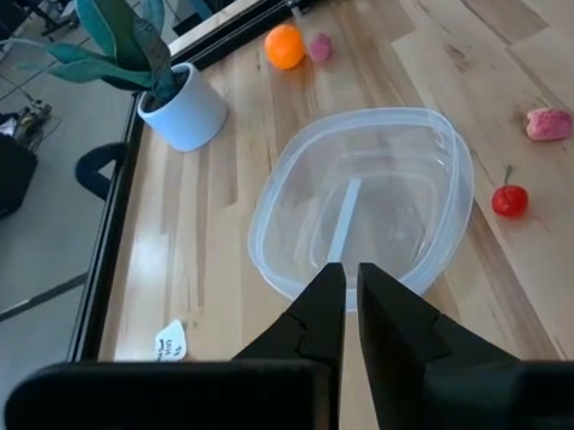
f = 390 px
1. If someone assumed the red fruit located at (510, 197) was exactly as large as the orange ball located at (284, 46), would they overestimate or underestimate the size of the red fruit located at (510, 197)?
Overestimate.
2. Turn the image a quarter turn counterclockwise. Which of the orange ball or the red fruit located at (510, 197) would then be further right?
The red fruit.
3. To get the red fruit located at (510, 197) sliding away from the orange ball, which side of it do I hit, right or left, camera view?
Left.
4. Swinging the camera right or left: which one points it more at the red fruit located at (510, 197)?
Right.
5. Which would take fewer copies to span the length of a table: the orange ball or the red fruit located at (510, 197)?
The orange ball.
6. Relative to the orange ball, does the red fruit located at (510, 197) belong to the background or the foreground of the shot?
The foreground.
